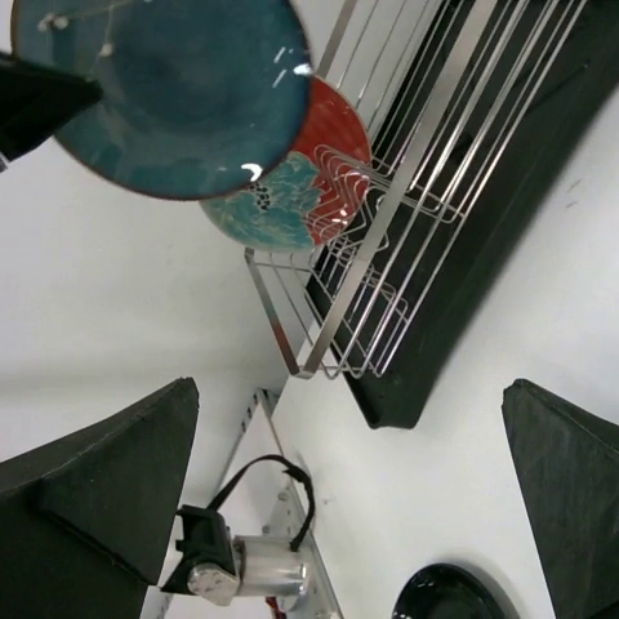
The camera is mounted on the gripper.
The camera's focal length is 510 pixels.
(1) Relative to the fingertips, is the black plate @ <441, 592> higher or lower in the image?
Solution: lower
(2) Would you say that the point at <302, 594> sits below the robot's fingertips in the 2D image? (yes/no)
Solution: yes
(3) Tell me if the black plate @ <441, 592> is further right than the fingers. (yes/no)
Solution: yes
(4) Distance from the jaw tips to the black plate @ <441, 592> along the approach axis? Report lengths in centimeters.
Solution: 1.6
